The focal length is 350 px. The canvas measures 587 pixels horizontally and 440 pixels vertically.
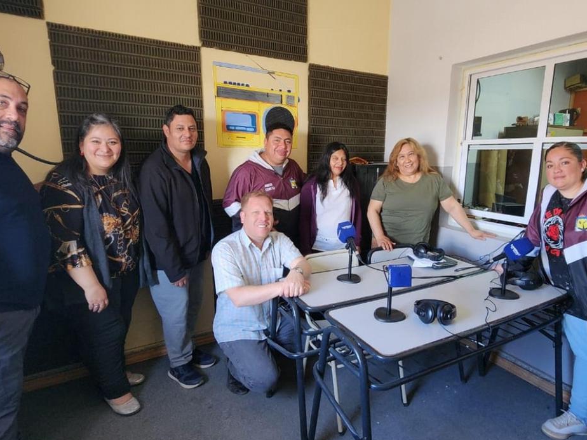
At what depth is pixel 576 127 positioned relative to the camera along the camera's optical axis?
2205 millimetres

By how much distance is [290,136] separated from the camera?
241cm

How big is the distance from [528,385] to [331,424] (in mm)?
1390

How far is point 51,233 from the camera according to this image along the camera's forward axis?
67.8 inches

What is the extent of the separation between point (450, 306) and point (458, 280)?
55cm

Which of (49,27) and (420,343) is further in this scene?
(49,27)

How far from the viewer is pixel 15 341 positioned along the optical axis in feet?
4.81

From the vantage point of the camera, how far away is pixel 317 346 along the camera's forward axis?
6.60ft

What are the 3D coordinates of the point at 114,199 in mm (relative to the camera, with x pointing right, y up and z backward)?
(-973, 110, -1915)

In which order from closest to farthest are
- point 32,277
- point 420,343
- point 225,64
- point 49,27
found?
point 420,343 → point 32,277 → point 49,27 → point 225,64

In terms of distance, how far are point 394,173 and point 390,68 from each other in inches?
47.8

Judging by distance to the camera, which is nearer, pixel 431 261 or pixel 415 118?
pixel 431 261

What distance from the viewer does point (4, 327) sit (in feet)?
4.67

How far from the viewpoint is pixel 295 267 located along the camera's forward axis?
191 cm

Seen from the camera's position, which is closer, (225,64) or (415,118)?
(225,64)

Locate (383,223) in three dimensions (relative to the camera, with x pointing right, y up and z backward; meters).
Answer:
(0.68, -0.03, -2.64)

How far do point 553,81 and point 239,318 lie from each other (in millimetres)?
2459

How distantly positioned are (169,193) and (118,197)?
0.89ft

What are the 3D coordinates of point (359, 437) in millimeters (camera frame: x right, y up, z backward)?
(254, -829, -1323)

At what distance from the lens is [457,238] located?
274cm

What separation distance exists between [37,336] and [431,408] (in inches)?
96.3

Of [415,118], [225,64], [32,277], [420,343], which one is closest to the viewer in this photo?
[420,343]

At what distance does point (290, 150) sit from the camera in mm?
2554
